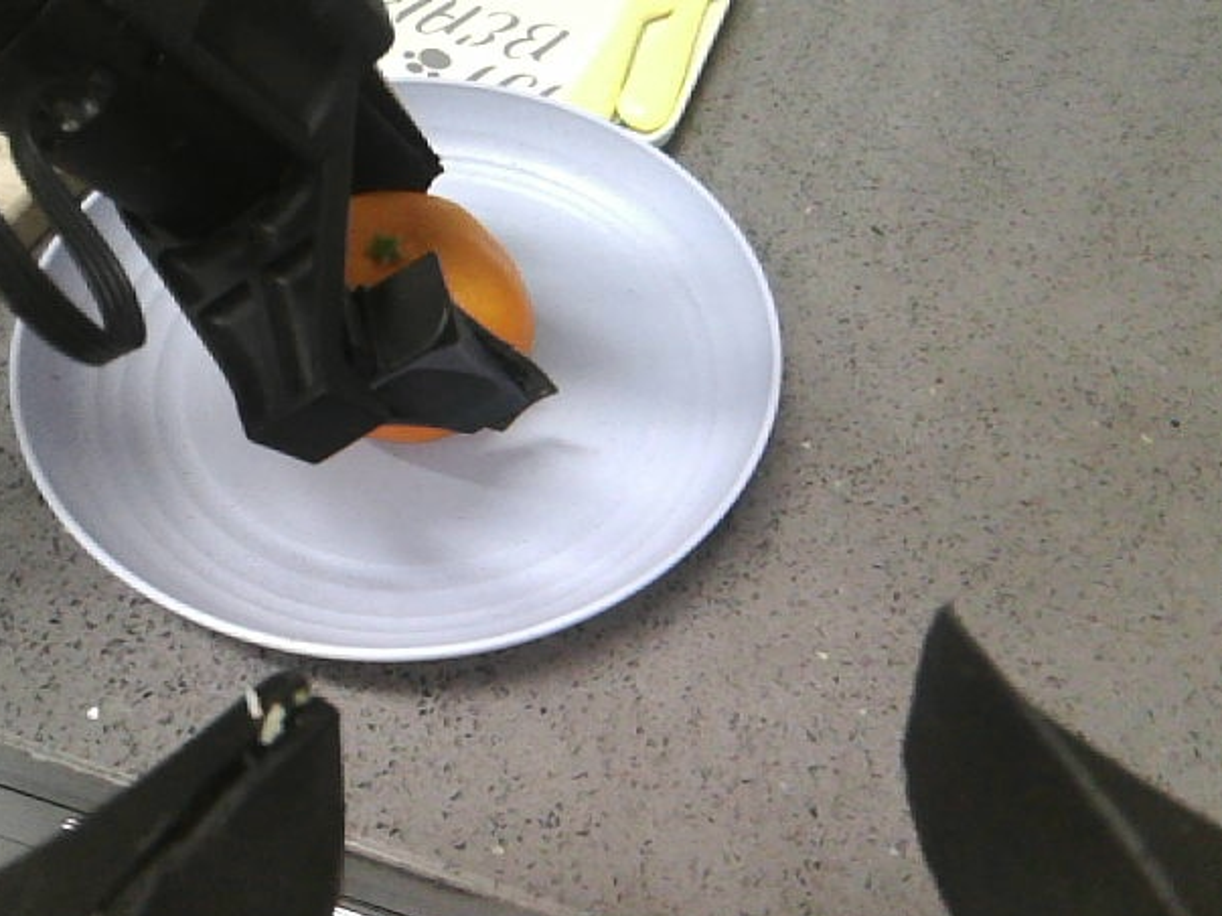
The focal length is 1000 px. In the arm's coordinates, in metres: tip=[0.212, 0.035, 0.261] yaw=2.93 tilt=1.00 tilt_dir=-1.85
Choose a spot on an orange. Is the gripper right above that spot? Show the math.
Orange: at (394, 227)
Where the gripper would land: below the picture
Gap right in the picture ~ -0.053 m
Gap up in the picture ~ 0.175 m
Picture right, in the arm's axes = (cos(yaw), sin(yaw)) = (cos(2.93), sin(2.93)) = (-0.978, 0.210)
Picture up, in the arm's axes = (-sin(yaw), cos(yaw)) = (-0.210, -0.978)
Move = gap right * picture right + gap up * picture up = -0.053 * (-0.978, 0.210) + 0.175 * (-0.210, -0.978) = (0.015, -0.182) m
Target = tip + move = (0.212, 0.035) + (0.015, -0.182) = (0.227, -0.147) m
Length of the move = sqrt(0.015**2 + (-0.182)**2) = 0.183 m
Lined up (within 0.02 m)? 0.183 >= 0.02, so no
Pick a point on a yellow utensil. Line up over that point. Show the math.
Yellow utensil: at (665, 59)
Where the gripper would land: below the picture
Gap right in the picture ~ 0.039 m
Gap up in the picture ~ 0.346 m
Picture right, in the arm's axes = (cos(yaw), sin(yaw)) = (cos(2.93), sin(2.93)) = (-0.978, 0.210)
Picture up, in the arm's axes = (-sin(yaw), cos(yaw)) = (-0.210, -0.978)
Move = gap right * picture right + gap up * picture up = 0.039 * (-0.978, 0.210) + 0.346 * (-0.210, -0.978) = (-0.111, -0.330) m
Target = tip + move = (0.212, 0.035) + (-0.111, -0.330) = (0.101, -0.295) m
Length of the move = sqrt((-0.111)**2 + (-0.330)**2) = 0.348 m
Lined up before moving (within 0.02 m)? 0.348 >= 0.02, so no
